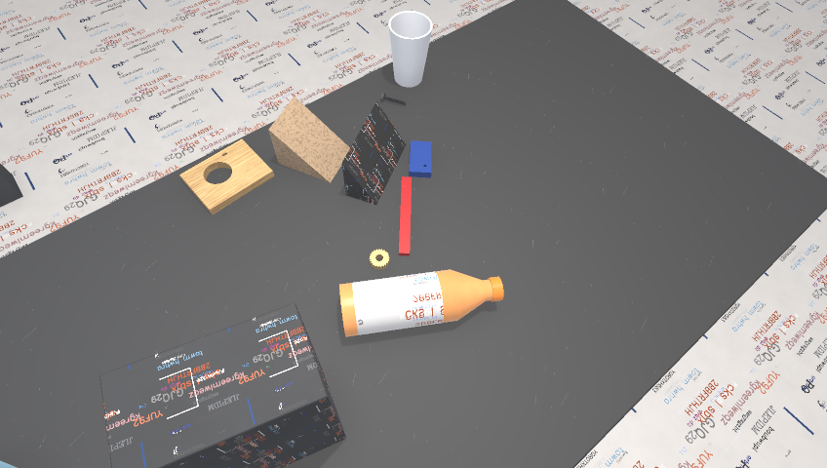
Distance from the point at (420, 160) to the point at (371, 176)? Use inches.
3
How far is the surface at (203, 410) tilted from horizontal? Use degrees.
0
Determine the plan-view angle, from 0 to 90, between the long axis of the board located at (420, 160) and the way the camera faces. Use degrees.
2
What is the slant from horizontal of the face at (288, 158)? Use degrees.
90
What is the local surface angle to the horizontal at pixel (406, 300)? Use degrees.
21
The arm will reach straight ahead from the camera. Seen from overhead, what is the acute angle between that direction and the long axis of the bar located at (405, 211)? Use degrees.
3
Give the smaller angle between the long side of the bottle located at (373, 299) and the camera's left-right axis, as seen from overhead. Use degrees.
10
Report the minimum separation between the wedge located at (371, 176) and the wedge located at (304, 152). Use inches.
1
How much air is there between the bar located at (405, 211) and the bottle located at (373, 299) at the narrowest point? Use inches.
2
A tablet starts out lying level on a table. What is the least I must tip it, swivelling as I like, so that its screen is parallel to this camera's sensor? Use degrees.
31
